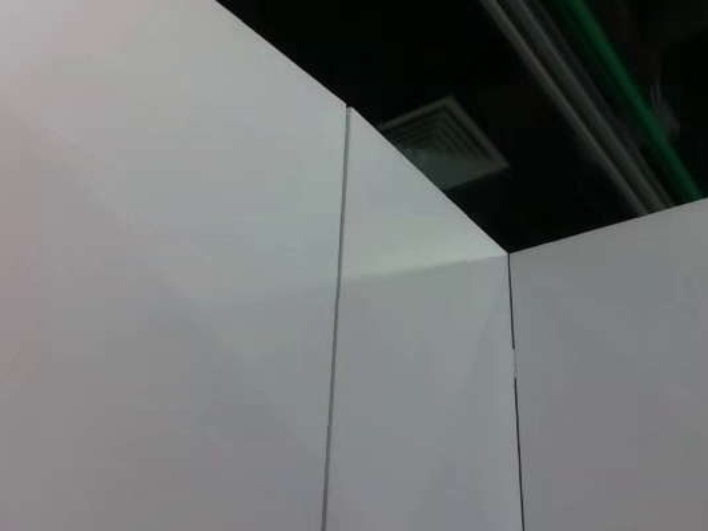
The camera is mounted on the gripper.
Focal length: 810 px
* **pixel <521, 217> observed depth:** 3.7 metres
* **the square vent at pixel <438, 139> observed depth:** 3.3 metres
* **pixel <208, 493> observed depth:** 0.6 metres
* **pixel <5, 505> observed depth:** 0.5 metres
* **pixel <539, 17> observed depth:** 2.6 metres
